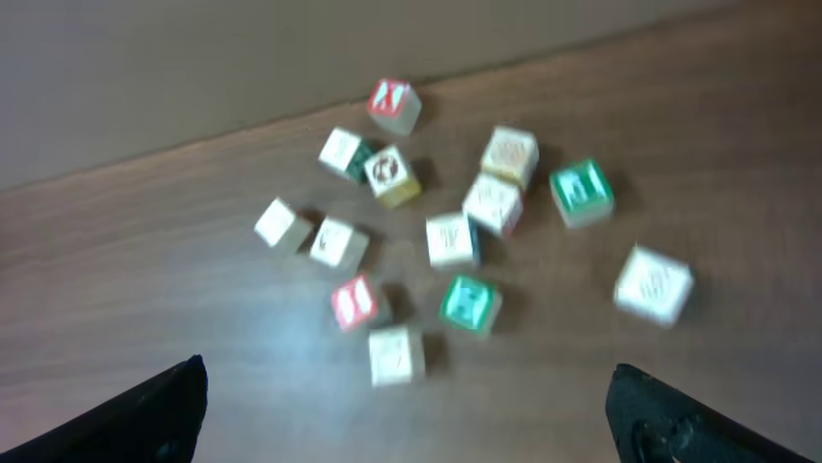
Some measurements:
- If the image were rotated 180 degrees, which side of the red-edged block at (357, 300) would the pale wooden cube at (655, 282) be on, left or right?
- Left.
- To nudge the pale wooden cube at (655, 282) with the gripper, which way should the gripper head, right or left, from the camera's view?
- Right.
- Suppose the image is a map with north at the top. Is the baseball block at (392, 179) north of the pale wooden cube at (655, 282)?
- Yes.
